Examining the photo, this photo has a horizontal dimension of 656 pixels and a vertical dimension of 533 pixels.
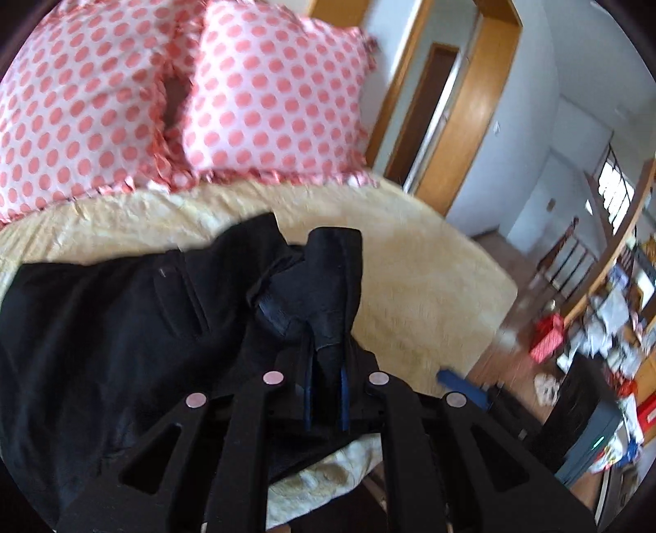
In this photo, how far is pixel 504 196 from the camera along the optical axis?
2.365 m

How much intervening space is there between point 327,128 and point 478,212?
7.366ft

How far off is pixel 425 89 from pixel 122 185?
3052 mm

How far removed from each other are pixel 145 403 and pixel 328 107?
53.1 centimetres

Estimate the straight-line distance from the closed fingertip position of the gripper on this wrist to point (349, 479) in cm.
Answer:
12.0

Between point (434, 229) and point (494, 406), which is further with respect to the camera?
point (434, 229)

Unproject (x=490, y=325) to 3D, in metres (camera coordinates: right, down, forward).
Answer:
(0.250, 0.088, 0.319)

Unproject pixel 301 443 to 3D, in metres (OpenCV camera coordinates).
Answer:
(-0.016, 0.107, 0.126)

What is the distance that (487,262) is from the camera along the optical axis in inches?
18.99

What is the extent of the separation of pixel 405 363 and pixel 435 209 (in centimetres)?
164.9

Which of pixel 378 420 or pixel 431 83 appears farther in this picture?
pixel 431 83

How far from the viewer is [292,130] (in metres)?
0.418

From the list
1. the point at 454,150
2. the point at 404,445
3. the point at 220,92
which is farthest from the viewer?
the point at 454,150

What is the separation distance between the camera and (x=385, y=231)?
1.423 feet

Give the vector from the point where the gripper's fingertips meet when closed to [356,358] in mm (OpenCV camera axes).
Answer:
(12, 1, -36)

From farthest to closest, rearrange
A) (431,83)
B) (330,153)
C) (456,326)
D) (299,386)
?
(431,83) > (330,153) > (456,326) > (299,386)

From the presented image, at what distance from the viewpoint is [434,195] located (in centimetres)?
160.8

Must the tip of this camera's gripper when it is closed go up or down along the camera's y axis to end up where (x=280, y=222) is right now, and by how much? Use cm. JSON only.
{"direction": "up", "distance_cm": 10.0}

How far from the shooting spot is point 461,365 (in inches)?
9.75

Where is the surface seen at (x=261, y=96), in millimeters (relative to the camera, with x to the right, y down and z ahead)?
(-114, -298, 354)

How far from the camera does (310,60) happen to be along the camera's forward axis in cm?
36.0

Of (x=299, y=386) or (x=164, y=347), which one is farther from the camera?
(x=164, y=347)

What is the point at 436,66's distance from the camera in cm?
200.7

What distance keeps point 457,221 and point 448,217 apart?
0.879 feet

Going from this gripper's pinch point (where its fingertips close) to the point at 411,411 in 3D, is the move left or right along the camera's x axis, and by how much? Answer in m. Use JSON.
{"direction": "right", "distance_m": 0.024}

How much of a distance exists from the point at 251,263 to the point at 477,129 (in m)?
1.725

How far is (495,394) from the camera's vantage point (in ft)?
0.576
